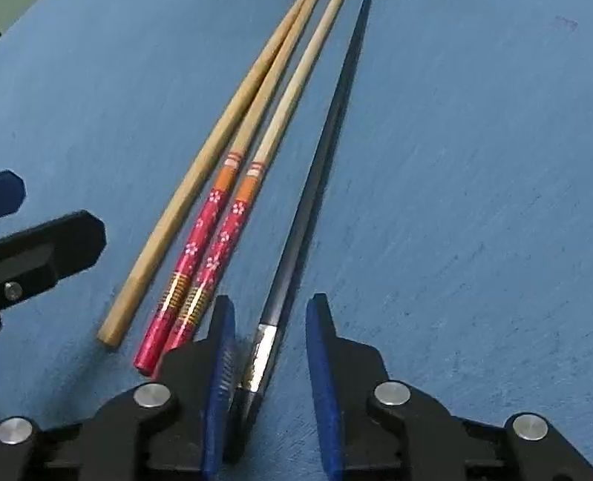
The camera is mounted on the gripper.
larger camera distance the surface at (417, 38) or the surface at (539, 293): The surface at (417, 38)
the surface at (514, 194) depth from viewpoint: 142 mm
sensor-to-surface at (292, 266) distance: 141 mm
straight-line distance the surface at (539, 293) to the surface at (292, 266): 77 mm
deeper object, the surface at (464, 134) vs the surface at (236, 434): The surface at (464, 134)
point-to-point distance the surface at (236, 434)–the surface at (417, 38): 188 mm
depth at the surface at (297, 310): 137 mm
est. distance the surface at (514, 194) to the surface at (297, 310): 82 mm
